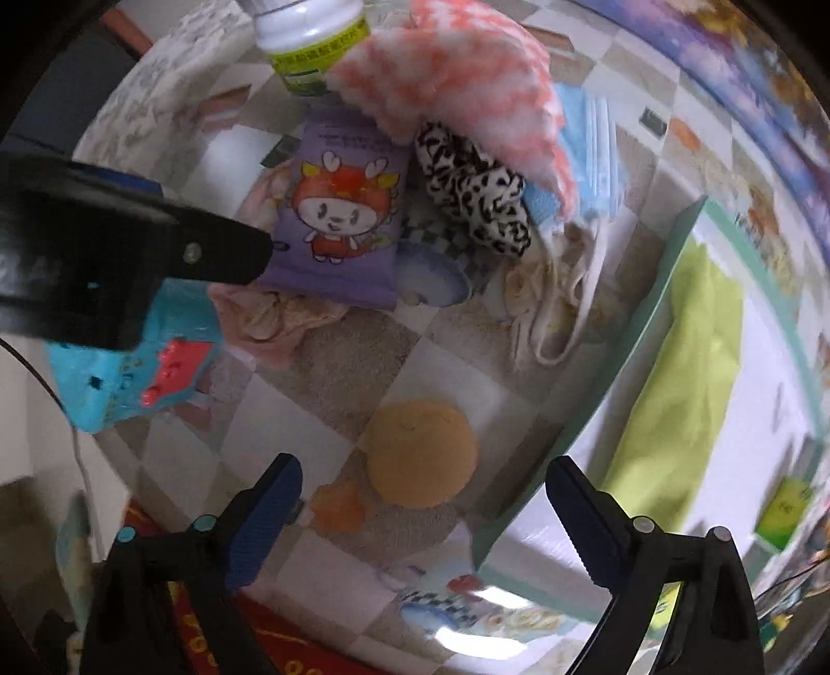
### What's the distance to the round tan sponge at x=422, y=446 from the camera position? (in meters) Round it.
About 0.14 m from the camera.

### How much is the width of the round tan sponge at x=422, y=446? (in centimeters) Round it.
Around 5 cm, I'd say.

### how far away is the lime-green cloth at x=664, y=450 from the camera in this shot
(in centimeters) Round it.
Around 11 cm.

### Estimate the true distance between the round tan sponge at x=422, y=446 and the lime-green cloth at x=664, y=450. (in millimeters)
About 117 mm, straight-line.

